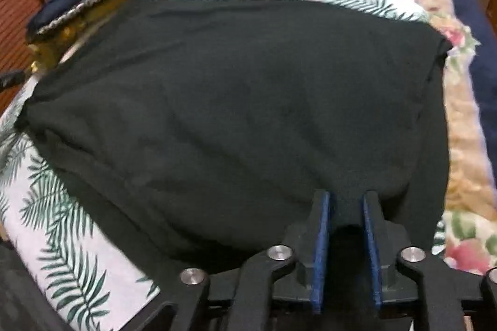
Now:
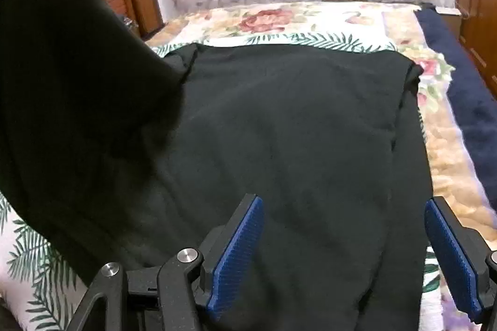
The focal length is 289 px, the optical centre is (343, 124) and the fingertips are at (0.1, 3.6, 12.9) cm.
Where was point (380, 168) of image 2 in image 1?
[404, 137]
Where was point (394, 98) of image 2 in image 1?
[423, 71]
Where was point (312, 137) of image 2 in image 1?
[337, 100]
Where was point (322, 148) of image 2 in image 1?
[345, 111]
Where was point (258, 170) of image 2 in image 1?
[280, 127]
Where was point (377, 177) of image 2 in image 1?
[401, 146]
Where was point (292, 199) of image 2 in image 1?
[317, 158]
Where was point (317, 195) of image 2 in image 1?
[341, 155]
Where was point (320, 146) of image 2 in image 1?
[343, 110]
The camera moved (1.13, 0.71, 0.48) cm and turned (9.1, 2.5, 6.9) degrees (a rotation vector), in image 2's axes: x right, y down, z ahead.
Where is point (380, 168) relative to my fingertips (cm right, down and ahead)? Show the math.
Same point in image 1: (404, 137)
Lens distortion: small
Corrected for the turn = (404, 137) rotated by (-9.1, -2.5, -6.9) degrees = (396, 176)
Disparity in x = 396 - 380 = 16 px
Pixels from centre = 396 - 343 = 53 px
Depth = (focal length * move right - pixels from centre * move ahead) / disparity = (289 * 1.13 - 53 * 0.48) / 16 = (326.57 - 25.44) / 16 = 301.13 / 16 = 18.8 cm
Right of the camera = (x - centre x) * depth / focal length = (380 - 343) * 18.8 / 289 = 2.4 cm
Down from the camera = (y - centre y) * depth / focal length = (168 - 124) * 18.8 / 289 = 2.9 cm
Offset = (right, down, depth) - fingertips = (2.4, 2.9, 18.8) - (0.1, 3.6, 12.9) = (2.3, -0.7, 5.9) cm
Between the fingers? no
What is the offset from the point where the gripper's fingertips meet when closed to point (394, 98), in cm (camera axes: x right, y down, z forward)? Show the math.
Same point in image 1: (423, 71)
Lens distortion: too large to triangulate
Estimated depth ~ 25.1 cm
Right of the camera = (x - centre x) * depth / focal length = (394 - 343) * 25.1 / 289 = 4.4 cm
Down from the camera = (y - centre y) * depth / focal length = (98 - 124) * 25.1 / 289 = -2.3 cm
Offset = (right, down, depth) - fingertips = (4.4, -2.3, 25.1) - (0.1, 3.6, 12.9) = (4.3, -5.9, 12.2) cm
Between the fingers? no
